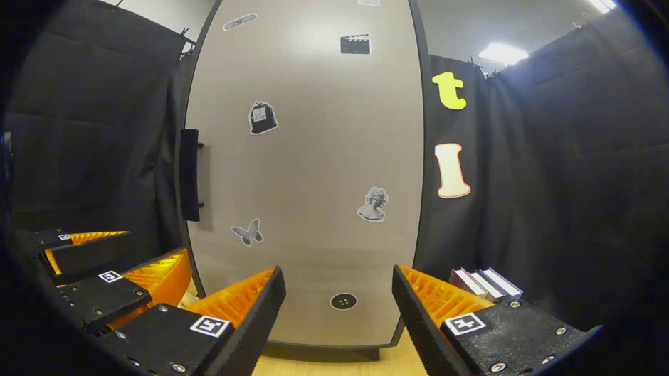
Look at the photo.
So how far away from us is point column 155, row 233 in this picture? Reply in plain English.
The distance from the camera to point column 155, row 233 comes out to 77.5 centimetres.

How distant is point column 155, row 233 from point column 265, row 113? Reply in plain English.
The segment joining point column 265, row 113 and point column 155, row 233 has a length of 93.9 centimetres.

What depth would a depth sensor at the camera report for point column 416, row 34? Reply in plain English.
From where the picture was taken, point column 416, row 34 is about 25.8 centimetres away.

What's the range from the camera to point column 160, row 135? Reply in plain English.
The z-distance from the camera to point column 160, row 135 is 85.1 centimetres.

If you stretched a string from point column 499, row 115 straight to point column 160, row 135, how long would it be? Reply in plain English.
Measured point to point, point column 499, row 115 and point column 160, row 135 are 164.2 centimetres apart.

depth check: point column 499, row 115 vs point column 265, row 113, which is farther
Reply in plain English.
Comparing how far point column 499, row 115 and point column 265, row 113 are from the camera, the farther is point column 499, row 115.

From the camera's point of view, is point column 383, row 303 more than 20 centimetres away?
yes

